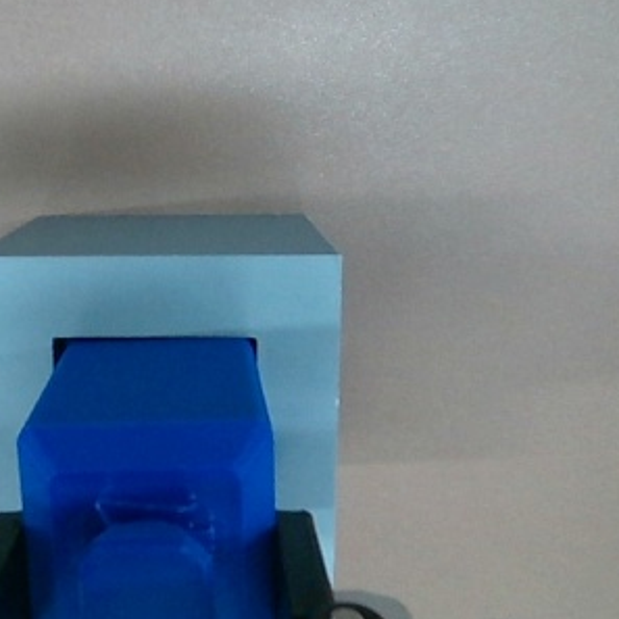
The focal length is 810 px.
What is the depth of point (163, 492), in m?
0.14
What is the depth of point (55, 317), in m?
0.20
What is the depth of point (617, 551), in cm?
29.2
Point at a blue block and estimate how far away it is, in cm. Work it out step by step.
Position in the image: (146, 440)
Edge pixels: (23, 499), (274, 499)
Size in pixels = 274 - 23 = 251 px
Real size: about 4.3 cm
Depth = focal length * real size / size in pixels = 810 * 4.3 / 251 = 13.9 cm
